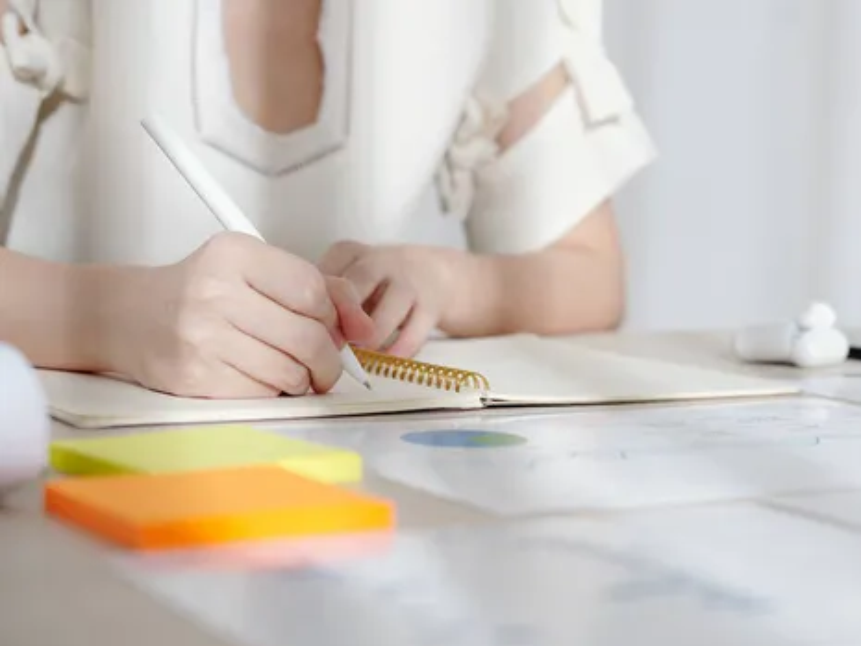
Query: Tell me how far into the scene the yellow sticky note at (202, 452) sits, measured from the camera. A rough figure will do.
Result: Depth: 69 centimeters.
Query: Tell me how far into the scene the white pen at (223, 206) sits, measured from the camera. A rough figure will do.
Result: Depth: 88 centimeters.
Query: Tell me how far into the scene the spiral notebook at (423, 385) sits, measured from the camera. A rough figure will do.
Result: Depth: 87 centimeters.
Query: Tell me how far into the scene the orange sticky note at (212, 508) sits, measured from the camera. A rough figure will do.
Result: Depth: 61 centimeters.
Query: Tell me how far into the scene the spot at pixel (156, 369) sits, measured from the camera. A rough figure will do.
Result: Depth: 84 centimeters.
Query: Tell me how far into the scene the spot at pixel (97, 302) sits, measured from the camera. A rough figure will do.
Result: Depth: 89 centimeters.
